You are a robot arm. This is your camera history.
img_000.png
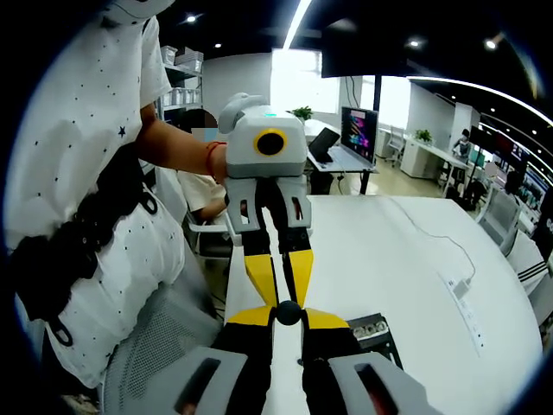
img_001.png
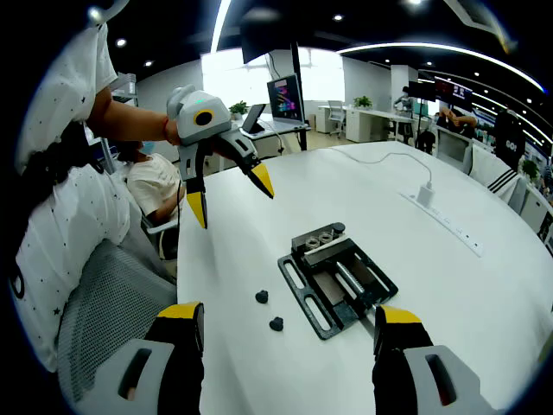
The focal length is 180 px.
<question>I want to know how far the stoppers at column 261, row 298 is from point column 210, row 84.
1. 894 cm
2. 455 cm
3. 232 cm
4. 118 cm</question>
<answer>2</answer>
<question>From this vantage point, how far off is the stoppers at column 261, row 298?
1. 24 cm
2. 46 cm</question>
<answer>1</answer>
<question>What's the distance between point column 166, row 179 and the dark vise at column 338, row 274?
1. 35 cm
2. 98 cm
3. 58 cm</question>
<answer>2</answer>
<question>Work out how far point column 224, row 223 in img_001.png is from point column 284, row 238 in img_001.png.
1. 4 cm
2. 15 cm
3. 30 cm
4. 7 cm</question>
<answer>2</answer>
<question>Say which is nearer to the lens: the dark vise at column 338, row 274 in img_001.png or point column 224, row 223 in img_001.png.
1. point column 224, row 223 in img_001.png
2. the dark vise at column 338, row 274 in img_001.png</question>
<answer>2</answer>
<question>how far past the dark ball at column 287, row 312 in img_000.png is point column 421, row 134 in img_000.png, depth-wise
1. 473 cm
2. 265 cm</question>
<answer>2</answer>
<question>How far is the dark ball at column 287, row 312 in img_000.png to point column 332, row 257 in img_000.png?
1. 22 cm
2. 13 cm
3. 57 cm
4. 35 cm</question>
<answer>4</answer>
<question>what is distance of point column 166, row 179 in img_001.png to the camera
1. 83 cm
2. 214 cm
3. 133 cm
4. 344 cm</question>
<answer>1</answer>
